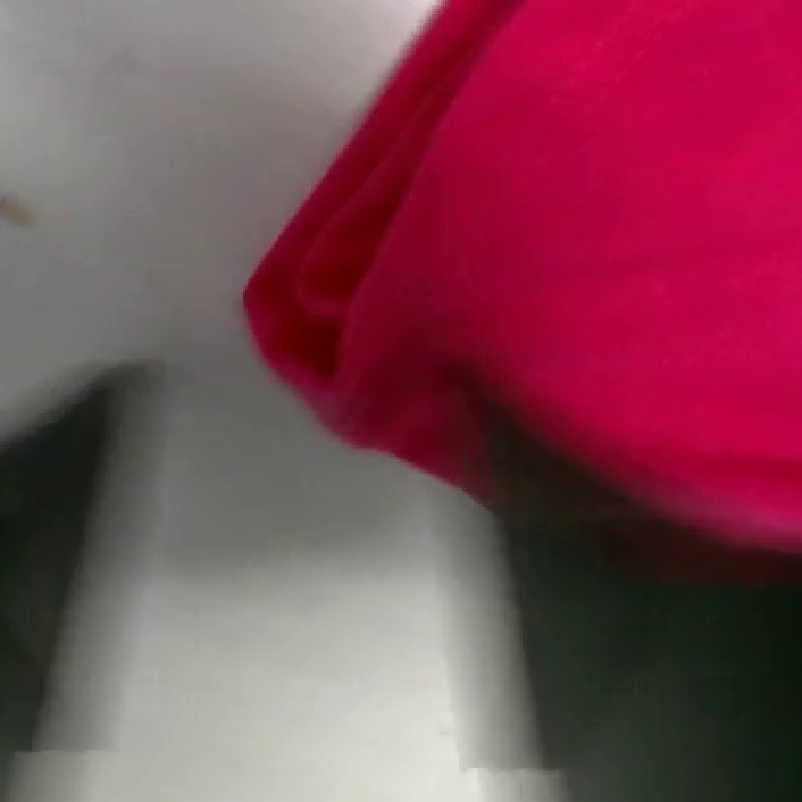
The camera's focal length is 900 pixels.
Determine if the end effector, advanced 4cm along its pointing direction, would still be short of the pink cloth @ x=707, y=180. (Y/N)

N

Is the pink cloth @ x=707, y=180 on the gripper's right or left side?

right

